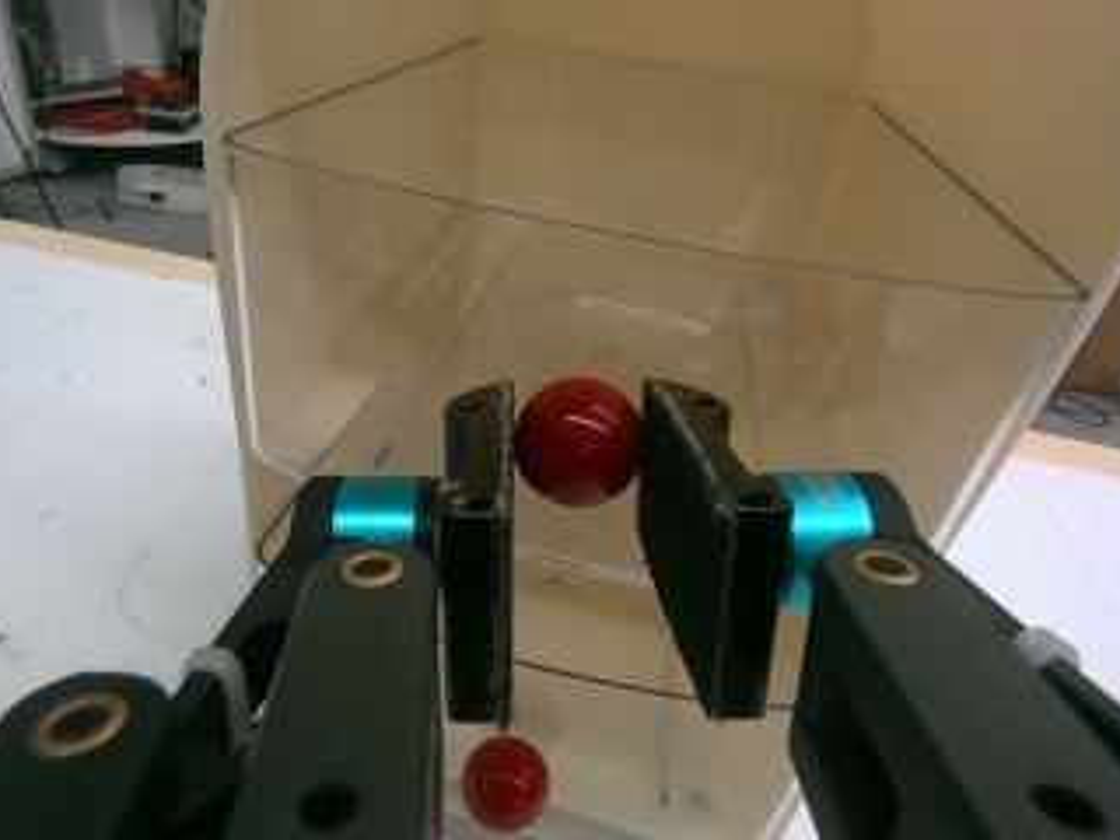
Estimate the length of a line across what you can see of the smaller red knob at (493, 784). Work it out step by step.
Actual size ≈ 1.6 cm
Edges: (463, 784), (547, 784)
Apparent size = 547 − 463 = 84 px
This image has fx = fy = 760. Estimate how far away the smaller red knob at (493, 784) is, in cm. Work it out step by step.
Distance from the camera = focal length × actual size / apparent size = 760 × 1.6 / 84 = 14.5 cm
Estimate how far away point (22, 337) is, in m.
0.369
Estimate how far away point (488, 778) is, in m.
0.142
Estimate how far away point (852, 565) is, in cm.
6.9
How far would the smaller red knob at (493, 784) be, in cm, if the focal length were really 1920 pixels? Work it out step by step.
Distance from the camera = focal length × actual size / apparent size = 1920 × 1.6 / 84 = 36.6 cm
